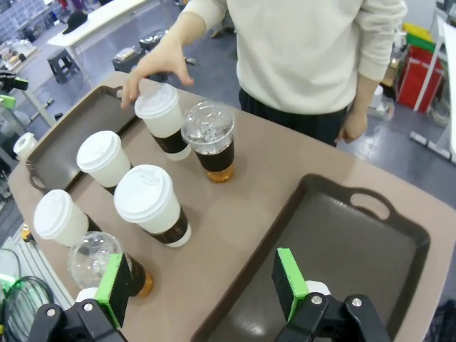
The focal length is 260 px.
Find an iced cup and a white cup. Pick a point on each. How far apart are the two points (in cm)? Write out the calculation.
Iced cup: pixel (208, 127), depth: about 39.6 cm
White cup: pixel (102, 158), depth: about 39.7 cm
Gap in the image plane: about 18.6 cm
Depth gap = 39.7 - 39.6 = 0.1 cm
Distance = sqrt(gap in the image plane^2 + depth gap^2) = sqrt(18.6^2 + 0.1^2) = 18.6 cm
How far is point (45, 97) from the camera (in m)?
2.694
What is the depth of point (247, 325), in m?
0.367
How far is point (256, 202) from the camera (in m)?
0.494
